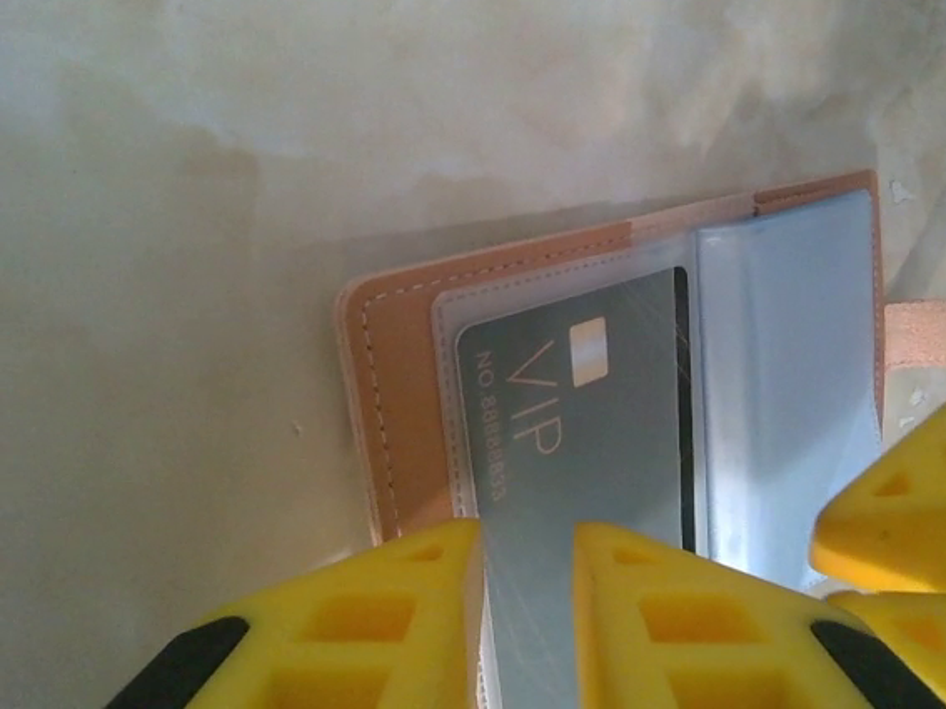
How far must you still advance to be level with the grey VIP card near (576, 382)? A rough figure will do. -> 3 centimetres
